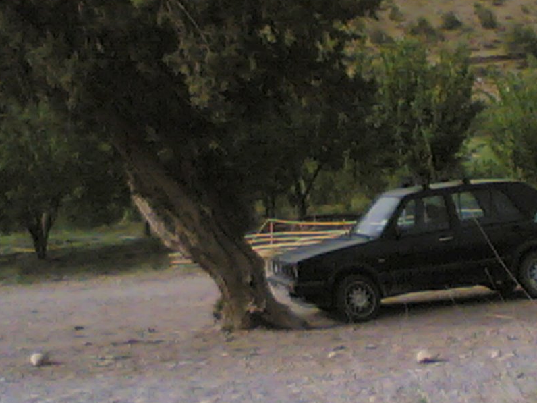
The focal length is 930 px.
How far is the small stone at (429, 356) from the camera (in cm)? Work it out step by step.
Edges: (415, 358), (440, 358)
Real span ~ 24.4 cm
Apparent span = 440 - 415 = 25 px
Distance = focal length * real span / apparent span = 930 * 24.4 / 25 = 907.7 cm
